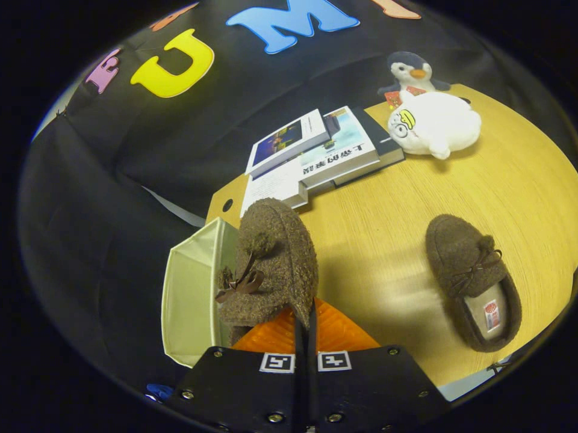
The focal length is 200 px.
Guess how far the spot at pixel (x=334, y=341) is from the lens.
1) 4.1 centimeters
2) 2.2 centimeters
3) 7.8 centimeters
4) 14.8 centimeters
3
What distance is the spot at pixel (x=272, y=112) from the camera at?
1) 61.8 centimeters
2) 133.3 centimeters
1
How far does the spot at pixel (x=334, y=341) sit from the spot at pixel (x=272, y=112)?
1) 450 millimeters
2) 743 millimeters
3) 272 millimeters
2
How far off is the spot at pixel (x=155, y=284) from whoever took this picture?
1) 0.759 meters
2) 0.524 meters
1
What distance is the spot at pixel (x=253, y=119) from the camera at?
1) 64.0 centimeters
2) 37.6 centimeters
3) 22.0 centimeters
1
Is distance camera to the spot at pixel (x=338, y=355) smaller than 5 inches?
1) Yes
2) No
1
